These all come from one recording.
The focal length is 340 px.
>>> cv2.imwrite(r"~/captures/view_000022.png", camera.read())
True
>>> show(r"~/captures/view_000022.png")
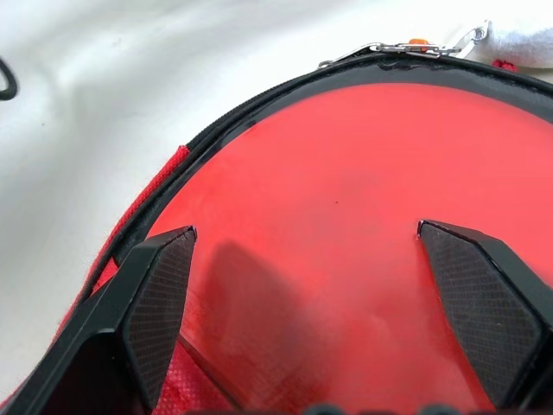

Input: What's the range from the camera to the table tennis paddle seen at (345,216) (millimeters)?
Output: approx. 112mm
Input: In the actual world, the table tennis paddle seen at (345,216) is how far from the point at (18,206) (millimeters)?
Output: approx. 167mm
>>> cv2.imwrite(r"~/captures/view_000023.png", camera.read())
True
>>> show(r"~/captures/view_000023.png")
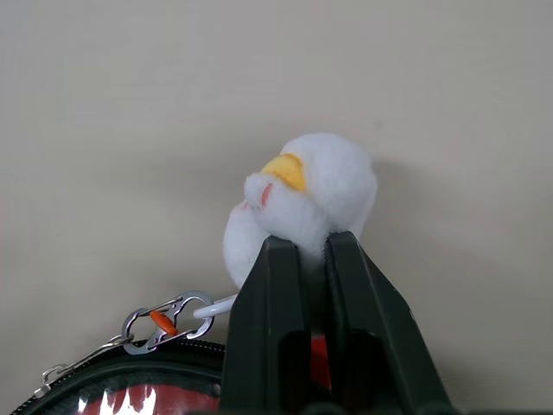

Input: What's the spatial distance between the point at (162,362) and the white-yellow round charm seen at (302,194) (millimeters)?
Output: approx. 79mm
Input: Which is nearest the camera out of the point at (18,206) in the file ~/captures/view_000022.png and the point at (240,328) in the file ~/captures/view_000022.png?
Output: the point at (240,328) in the file ~/captures/view_000022.png
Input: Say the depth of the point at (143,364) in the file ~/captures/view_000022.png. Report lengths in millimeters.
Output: approx. 64mm
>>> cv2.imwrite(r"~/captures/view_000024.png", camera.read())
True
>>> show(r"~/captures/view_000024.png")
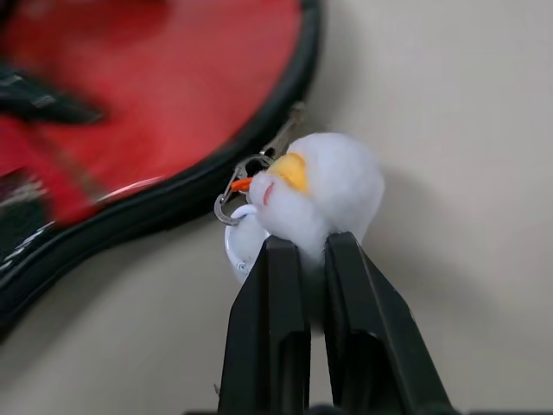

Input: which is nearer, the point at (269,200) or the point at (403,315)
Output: the point at (403,315)
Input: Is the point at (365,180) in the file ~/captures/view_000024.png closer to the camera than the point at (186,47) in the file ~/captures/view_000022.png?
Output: yes
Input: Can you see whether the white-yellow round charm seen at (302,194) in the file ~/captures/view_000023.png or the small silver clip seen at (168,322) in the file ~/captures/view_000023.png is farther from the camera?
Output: the small silver clip
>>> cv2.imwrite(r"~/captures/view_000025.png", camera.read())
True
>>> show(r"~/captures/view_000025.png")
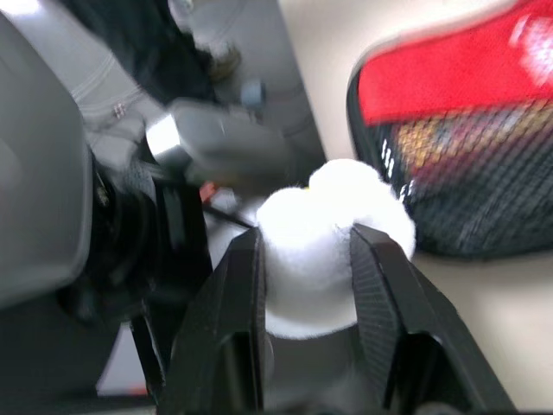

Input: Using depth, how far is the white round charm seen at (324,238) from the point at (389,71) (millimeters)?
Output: approx. 131mm
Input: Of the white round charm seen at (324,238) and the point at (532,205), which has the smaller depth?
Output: the white round charm seen at (324,238)
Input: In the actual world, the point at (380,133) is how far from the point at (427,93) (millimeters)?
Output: approx. 30mm
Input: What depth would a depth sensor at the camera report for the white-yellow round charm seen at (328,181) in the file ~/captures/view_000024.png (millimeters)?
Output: approx. 87mm
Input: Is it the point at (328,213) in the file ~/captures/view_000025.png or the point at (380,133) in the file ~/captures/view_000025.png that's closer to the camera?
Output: the point at (328,213) in the file ~/captures/view_000025.png
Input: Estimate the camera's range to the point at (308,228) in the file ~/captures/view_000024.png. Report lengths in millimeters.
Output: approx. 80mm
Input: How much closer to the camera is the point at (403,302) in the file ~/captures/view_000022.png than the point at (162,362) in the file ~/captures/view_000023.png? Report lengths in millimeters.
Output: 21mm
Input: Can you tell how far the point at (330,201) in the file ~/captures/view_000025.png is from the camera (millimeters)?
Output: approx. 99mm
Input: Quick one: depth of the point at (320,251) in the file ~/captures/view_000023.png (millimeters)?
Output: approx. 80mm
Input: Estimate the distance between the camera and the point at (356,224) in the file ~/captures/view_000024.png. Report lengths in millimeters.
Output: approx. 90mm
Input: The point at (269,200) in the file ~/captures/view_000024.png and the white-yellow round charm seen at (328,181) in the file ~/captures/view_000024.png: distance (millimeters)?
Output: approx. 16mm
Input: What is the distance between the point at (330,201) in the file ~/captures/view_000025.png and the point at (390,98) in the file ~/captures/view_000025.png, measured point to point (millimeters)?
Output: approx. 106mm
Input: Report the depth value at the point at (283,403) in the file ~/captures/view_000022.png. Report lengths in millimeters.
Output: approx. 86mm
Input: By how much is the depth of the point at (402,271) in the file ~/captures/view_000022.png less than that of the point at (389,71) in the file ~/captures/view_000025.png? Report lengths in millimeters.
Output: 83mm
